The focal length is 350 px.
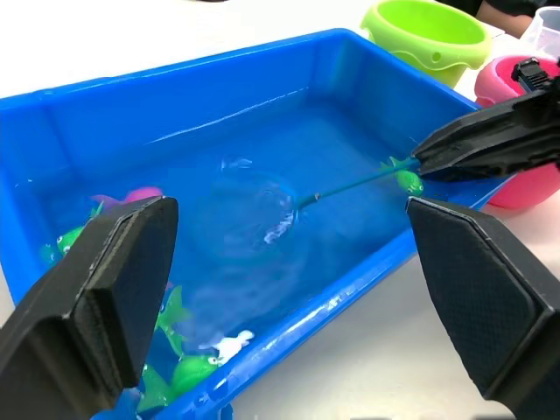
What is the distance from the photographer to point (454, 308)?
3.06 inches

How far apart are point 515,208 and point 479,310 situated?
0.264 m

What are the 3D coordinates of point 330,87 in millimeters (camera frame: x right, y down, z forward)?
(50, -116, 339)

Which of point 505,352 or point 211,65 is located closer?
point 505,352

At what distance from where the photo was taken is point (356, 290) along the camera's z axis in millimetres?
143

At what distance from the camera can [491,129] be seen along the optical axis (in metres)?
0.189

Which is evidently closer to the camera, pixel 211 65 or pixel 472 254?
pixel 472 254

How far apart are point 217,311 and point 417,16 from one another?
0.405 m

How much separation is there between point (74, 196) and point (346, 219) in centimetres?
17.5

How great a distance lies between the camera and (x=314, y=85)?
0.327 meters

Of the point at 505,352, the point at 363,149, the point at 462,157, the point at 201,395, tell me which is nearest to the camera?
the point at 505,352

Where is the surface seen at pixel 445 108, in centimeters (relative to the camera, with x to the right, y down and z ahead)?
(12.8, -7.4, 26.4)

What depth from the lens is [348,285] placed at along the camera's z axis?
144mm

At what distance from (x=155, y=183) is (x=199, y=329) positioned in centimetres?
10.8

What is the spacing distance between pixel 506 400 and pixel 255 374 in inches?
2.96

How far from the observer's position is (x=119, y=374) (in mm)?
66

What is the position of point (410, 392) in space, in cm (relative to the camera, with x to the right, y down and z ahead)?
(7.3, 10.3, 19.0)

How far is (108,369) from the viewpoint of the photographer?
0.201ft

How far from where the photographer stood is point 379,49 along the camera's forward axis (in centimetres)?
30.1

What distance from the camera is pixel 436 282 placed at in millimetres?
87

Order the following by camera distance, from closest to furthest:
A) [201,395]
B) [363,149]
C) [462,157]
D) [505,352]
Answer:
[505,352]
[201,395]
[462,157]
[363,149]

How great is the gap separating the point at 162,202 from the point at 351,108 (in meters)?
0.285
